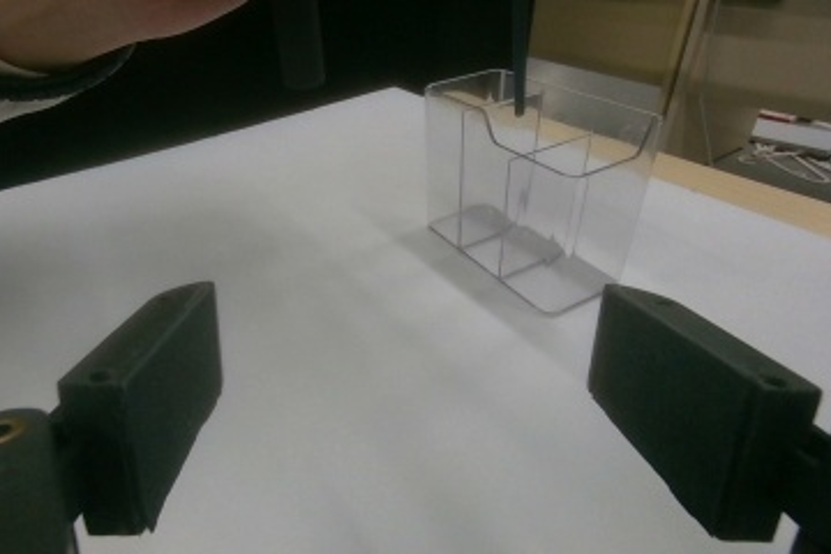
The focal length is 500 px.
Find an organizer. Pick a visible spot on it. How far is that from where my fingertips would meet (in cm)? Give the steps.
Where the fingertips would meet: pixel (398, 306), depth ≈ 11.2 cm
Organizer: pixel (538, 174), depth ≈ 24.5 cm
Ahead = object depth - fingertip depth = 24.5 - 11.2 = 13.3 cm
Right of the fingertips ≈ 7.9 cm
Down from the fingertips ≈ -5.7 cm
Total distance = √(ahead² + right² + down²) = √(13.3² + 7.9² + (-5.7)²) = 16.5 cm
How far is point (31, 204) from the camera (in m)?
0.45
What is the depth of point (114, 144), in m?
0.98
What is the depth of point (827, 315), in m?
0.27
